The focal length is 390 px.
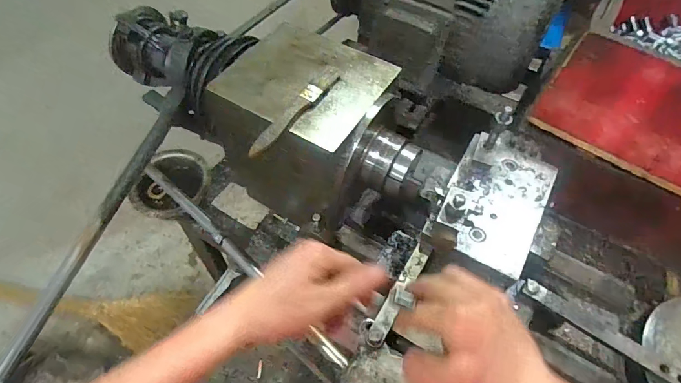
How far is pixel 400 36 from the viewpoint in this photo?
0.660 metres

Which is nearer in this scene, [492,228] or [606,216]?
[492,228]

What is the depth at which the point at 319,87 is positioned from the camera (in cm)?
43.5

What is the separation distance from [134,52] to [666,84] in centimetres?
70.4

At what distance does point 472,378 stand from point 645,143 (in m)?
0.447

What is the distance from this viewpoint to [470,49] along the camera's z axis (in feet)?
2.182

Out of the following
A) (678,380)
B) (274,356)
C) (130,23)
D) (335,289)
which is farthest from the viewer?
(274,356)

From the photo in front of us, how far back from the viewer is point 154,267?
4.720 ft

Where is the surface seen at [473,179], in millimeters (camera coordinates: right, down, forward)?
(170, -15, 509)

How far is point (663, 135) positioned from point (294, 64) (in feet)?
1.530

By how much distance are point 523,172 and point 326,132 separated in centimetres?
27.5

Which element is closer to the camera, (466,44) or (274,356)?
(466,44)

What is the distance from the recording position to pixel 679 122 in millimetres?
484

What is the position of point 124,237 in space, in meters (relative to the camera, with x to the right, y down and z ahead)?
(-0.822, 0.173, 1.474)

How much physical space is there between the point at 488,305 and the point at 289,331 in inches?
5.54

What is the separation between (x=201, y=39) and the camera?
0.527 metres

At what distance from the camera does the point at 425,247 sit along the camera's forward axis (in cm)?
47.6

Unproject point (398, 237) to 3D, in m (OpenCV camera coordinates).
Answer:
(0.075, 0.060, 0.520)

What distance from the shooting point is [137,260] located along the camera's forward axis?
57.15 inches

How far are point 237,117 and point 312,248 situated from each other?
29.0 centimetres

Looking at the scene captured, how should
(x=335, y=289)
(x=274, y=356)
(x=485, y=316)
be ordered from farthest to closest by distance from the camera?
(x=274, y=356)
(x=335, y=289)
(x=485, y=316)

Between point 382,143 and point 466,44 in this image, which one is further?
point 466,44

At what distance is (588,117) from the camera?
1.733 ft
